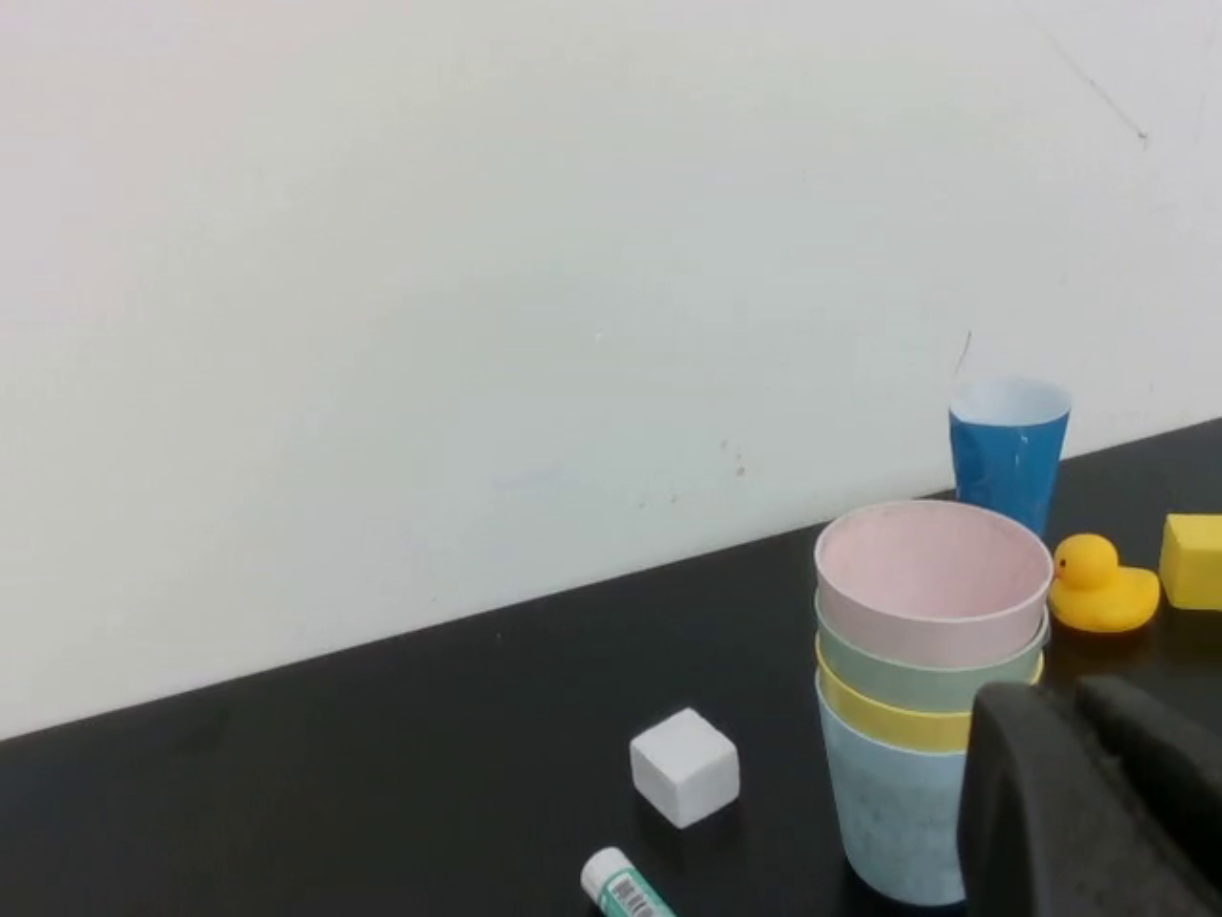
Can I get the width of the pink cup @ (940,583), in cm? 7.5 cm, roughly.
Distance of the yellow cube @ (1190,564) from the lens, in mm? Close to 588 mm.
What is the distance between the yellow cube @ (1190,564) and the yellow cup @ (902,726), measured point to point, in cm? My estimate is 26.8 cm.
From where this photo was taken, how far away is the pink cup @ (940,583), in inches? It's about 17.4 in away.
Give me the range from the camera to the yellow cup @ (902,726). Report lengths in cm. The camera is 40.3 cm from the yellow cup @ (902,726).
